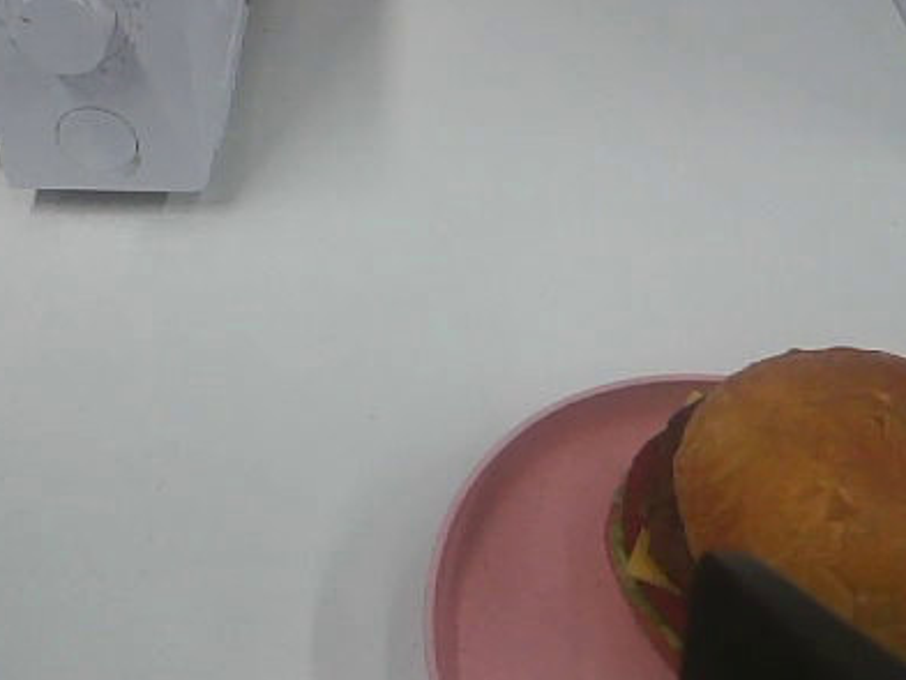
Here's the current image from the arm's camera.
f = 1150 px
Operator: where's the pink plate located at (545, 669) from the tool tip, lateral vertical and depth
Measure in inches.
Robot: right by 2.7, then down by 6.1, then forward by 7.7
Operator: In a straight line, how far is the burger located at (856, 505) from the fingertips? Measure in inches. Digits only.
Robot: 8.6
